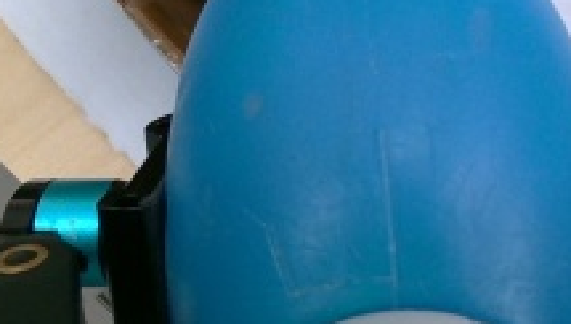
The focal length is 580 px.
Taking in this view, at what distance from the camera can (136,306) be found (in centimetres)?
8.4

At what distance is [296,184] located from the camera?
2.76 inches

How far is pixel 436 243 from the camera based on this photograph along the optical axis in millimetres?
66

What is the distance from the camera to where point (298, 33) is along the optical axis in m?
0.08

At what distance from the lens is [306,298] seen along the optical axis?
0.07m

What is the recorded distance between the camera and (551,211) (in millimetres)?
69

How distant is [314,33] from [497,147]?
28 millimetres

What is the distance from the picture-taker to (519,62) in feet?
0.25

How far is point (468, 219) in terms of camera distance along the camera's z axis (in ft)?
0.22

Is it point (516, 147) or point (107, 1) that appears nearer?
point (516, 147)

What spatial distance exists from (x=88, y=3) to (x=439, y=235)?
0.38 m

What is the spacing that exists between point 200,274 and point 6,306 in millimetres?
22

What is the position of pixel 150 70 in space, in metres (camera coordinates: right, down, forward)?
(-0.094, -0.065, 0.409)

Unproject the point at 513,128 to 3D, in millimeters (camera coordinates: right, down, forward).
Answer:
(29, -4, 71)

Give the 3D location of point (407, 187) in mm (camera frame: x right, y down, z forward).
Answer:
(14, 3, 67)

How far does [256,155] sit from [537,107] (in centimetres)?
3.7

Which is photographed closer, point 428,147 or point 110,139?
point 428,147

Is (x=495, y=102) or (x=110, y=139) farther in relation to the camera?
(x=110, y=139)

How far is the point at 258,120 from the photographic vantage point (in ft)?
0.24

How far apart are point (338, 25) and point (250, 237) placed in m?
0.03

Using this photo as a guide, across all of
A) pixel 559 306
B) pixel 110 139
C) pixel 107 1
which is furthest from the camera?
pixel 110 139

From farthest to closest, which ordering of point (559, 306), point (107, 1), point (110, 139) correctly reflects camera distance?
point (110, 139), point (107, 1), point (559, 306)
